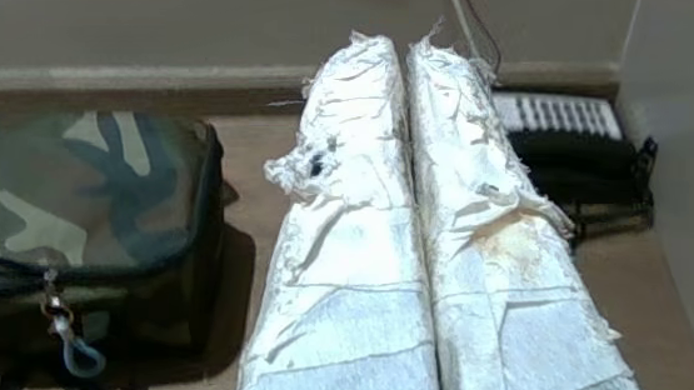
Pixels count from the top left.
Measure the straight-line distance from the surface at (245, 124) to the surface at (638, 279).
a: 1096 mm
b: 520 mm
b
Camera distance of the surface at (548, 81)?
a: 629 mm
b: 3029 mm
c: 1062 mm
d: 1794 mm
c
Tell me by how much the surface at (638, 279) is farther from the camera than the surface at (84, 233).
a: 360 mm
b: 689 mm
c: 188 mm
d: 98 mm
c
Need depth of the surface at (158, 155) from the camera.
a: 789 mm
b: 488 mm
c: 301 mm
a
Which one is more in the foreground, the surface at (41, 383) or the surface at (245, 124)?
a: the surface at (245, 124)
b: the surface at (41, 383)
b
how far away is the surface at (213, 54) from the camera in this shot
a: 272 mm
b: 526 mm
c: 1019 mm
c
